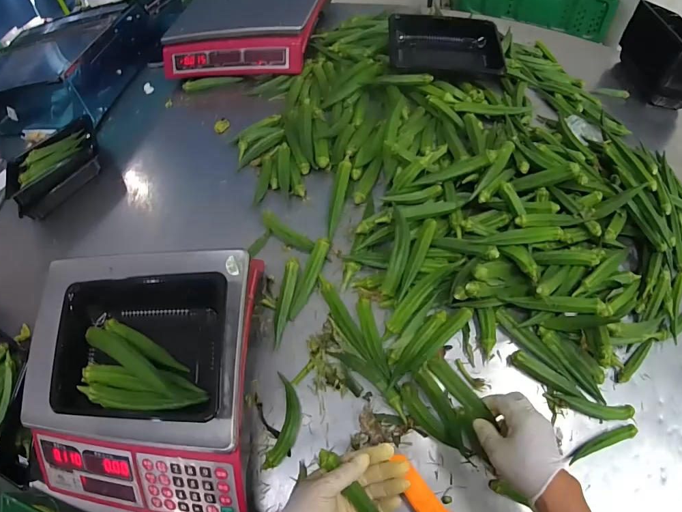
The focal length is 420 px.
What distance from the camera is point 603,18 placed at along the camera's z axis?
119.2 cm

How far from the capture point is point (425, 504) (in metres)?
0.394

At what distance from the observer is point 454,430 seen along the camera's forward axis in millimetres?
438

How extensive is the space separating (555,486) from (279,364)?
34.9 cm

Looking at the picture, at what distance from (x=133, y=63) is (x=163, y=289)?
0.654 m

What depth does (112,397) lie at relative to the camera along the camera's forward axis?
353 millimetres

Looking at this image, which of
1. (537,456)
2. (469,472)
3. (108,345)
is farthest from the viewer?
(469,472)

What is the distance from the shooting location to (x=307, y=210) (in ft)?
1.989

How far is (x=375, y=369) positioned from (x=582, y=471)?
30.6 centimetres

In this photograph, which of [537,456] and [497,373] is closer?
[537,456]

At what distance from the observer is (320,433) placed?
0.460 meters

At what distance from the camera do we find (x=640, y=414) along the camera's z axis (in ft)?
1.431

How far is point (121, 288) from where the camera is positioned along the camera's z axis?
453 millimetres

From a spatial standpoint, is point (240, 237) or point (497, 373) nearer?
point (497, 373)

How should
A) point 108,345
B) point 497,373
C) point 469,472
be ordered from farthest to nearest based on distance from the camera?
1. point 497,373
2. point 469,472
3. point 108,345

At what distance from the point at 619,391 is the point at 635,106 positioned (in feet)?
2.212

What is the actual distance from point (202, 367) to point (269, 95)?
1.744ft

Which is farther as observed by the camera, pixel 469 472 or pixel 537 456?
pixel 469 472

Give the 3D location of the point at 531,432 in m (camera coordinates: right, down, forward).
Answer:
(0.180, 0.164, 0.341)

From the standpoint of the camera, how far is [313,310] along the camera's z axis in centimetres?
53.5

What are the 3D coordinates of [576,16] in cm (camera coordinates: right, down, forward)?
(86.1, -96.4, 122.7)

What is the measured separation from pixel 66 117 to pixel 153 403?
779 millimetres

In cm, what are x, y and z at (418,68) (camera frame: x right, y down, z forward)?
(12.8, -33.6, 68.0)
